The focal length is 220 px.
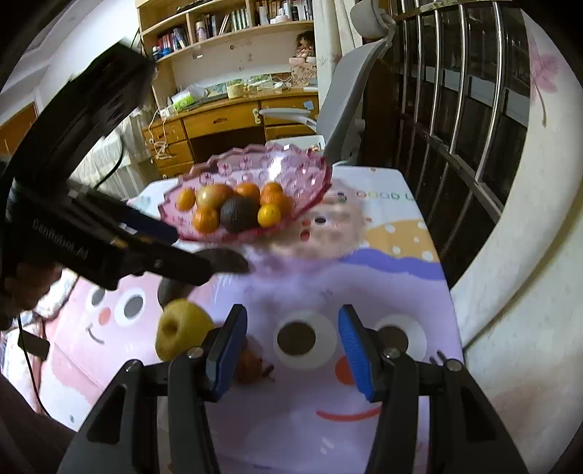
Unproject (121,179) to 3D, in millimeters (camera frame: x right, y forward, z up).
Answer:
(-1266, 1230, 526)

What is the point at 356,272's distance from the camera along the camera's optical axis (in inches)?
10.61

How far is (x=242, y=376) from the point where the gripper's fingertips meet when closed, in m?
0.10

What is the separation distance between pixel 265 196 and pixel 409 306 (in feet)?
0.80

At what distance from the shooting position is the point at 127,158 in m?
1.11

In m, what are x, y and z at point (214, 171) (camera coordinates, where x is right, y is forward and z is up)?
(-0.154, 0.398, 0.155)

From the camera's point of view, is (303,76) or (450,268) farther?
(303,76)

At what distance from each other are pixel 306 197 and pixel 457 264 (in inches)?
13.82

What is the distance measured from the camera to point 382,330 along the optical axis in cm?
21.5

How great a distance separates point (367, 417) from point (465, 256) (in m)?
0.37

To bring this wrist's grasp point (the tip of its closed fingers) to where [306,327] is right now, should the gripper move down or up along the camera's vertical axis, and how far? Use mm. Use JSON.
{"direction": "down", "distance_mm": 45}

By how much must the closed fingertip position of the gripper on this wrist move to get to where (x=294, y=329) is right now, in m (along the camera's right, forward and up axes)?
(0.000, 0.100, -0.047)

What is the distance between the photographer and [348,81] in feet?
1.50

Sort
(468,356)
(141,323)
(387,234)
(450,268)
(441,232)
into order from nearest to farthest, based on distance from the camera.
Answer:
(468,356)
(141,323)
(387,234)
(450,268)
(441,232)

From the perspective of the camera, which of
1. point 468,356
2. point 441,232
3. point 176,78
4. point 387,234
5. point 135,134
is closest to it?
point 468,356

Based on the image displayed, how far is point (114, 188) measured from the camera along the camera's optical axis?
127.9 centimetres

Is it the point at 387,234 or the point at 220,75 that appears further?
the point at 220,75

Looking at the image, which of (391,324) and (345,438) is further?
(391,324)

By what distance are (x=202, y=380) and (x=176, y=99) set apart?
1.63 metres

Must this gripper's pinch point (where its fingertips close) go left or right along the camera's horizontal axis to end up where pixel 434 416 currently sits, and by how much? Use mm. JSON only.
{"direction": "right", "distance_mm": 52}

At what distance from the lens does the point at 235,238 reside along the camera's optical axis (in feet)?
0.76

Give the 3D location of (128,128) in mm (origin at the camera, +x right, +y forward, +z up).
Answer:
(-1112, 1032, 827)

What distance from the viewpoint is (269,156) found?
406 millimetres

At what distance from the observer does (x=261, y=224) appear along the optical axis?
11.55 inches

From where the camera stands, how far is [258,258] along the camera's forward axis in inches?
11.89

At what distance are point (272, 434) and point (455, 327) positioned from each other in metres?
0.23

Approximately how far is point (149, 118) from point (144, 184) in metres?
0.50
